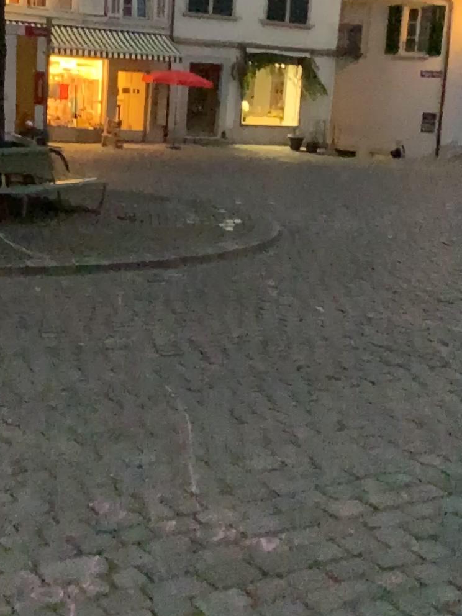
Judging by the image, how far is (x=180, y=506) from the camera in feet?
11.4

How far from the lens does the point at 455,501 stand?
3683mm

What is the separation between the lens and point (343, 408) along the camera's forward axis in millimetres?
4709

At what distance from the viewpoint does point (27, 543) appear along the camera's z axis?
3110mm

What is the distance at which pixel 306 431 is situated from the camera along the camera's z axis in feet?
14.3

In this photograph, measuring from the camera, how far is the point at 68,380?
4.87 meters

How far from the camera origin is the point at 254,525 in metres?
3.35
